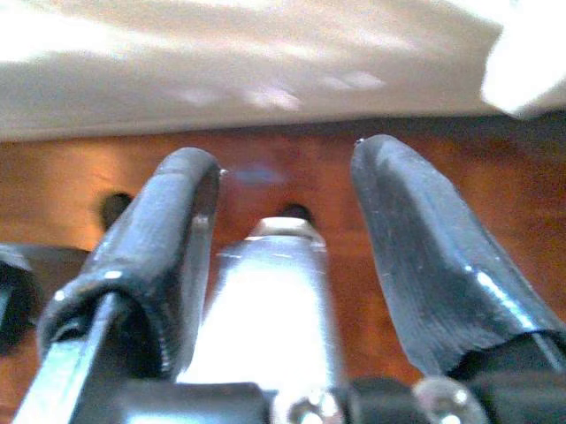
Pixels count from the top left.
More than 3 centimeters between the camera and point (129,214)? (Y/N)
Y
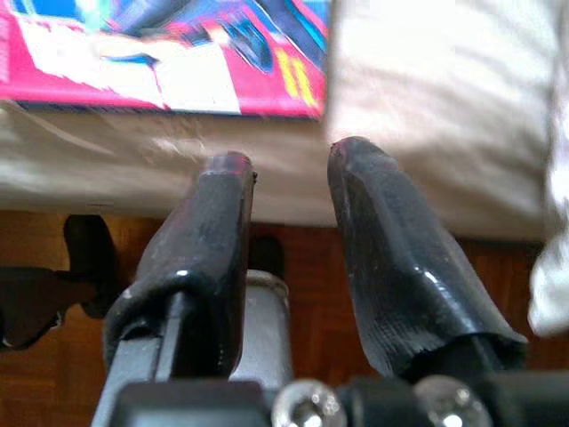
More than 12 centimeters between the camera and point (188,92)? (Y/N)
Y
